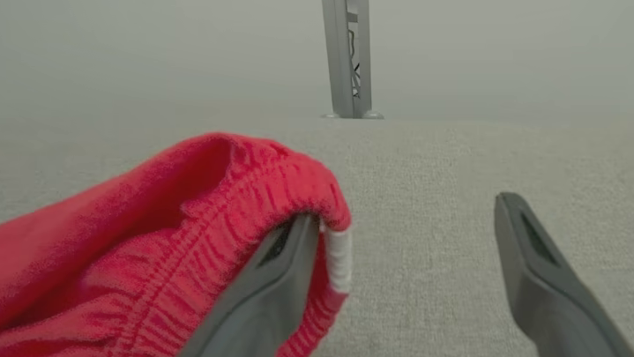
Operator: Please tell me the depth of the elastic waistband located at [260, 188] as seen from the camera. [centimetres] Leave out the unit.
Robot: 10.1
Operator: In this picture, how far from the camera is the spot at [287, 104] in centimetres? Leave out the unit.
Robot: 74.6
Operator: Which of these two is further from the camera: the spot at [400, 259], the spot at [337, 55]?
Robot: spot at [337, 55]
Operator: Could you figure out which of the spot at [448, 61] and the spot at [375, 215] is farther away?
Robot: spot at [448, 61]
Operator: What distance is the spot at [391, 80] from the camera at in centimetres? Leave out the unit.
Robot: 70.1
